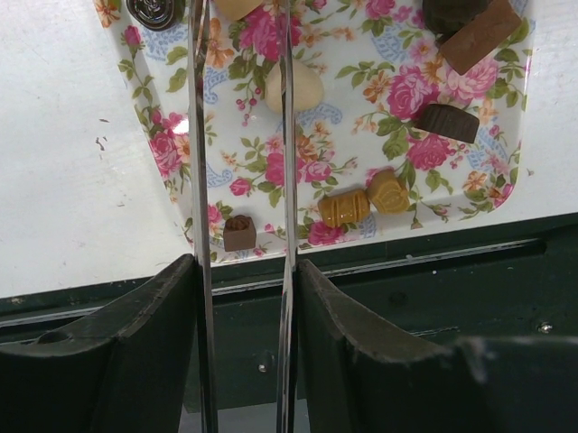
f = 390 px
How far from point column 84, row 25 is point column 424, row 124 in centimeters? -> Approx. 19.6 centimetres.
Could you estimate how far point column 359, row 69 is from the camera in centimeters? -> Approx. 22.4 centimetres.
Given point column 84, row 25 and point column 377, row 180, return the one closer to the camera. -> Point column 84, row 25.
How far back from the lens is point column 318, row 347 in centimeters? -> Approx. 8.5 centimetres.
